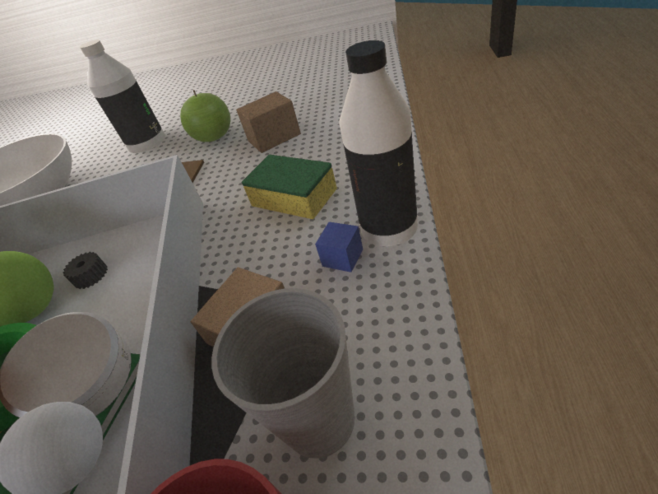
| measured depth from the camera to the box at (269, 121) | 57.4 cm |
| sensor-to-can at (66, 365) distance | 30.4 cm |
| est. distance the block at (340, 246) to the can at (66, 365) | 23.8 cm |
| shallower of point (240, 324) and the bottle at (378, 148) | point (240, 324) |
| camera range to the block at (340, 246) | 37.6 cm |
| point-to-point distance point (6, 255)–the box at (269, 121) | 34.7 cm |
